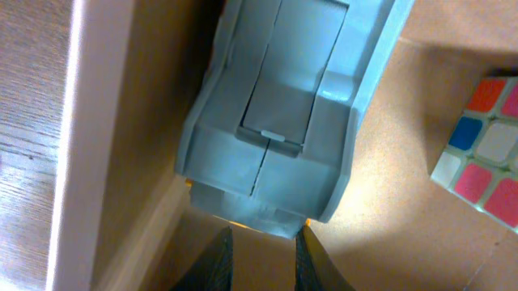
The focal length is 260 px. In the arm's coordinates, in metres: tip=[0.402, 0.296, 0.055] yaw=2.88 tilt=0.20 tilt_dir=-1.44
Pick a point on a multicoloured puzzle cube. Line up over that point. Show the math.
Multicoloured puzzle cube: pixel (475, 172)
Going straight down, the gripper lands at: (264, 179)
Gap right in the image ≈ 0.095 m
Gap up in the image ≈ 0.017 m
Image right, in the arm's axes = (cos(yaw), sin(yaw)) = (cos(2.88), sin(2.88)) = (-0.966, 0.259)
Image up, in the arm's axes = (-sin(yaw), cos(yaw)) = (-0.259, -0.966)
Move = gap right × image right + gap up × image up = 0.095 × (-0.966, 0.259) + 0.017 × (-0.259, -0.966) = (-0.096, 0.008) m
Goal = tip + move = (0.402, 0.296) + (-0.096, 0.008) = (0.306, 0.304) m
Length of the move = √((-0.096)² + 0.008²) = 0.096 m
Lined up before the move (within 0.02 m)? 0.096 ≥ 0.02, so no
